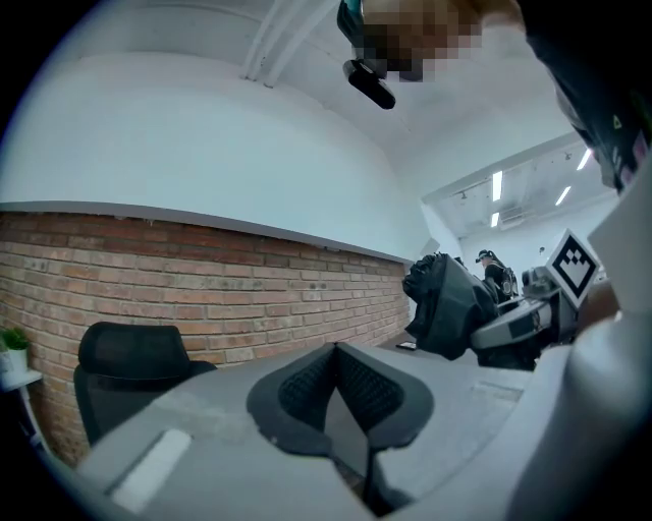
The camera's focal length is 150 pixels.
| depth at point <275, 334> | 0.607 meters |
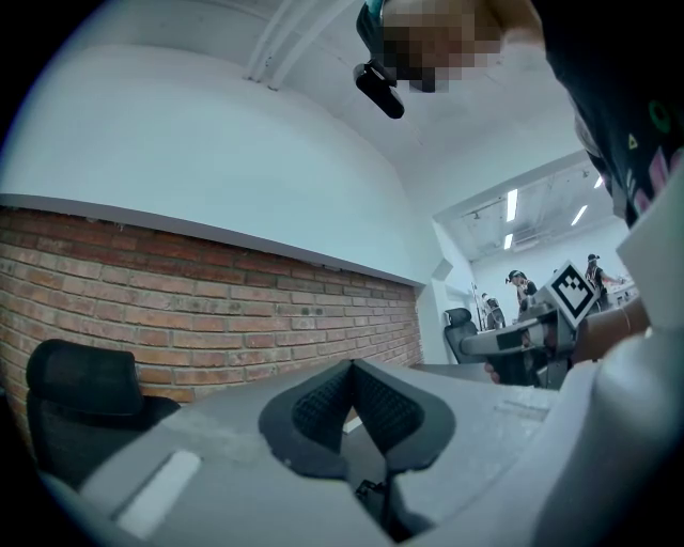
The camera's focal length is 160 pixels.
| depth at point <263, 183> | 0.527 meters |
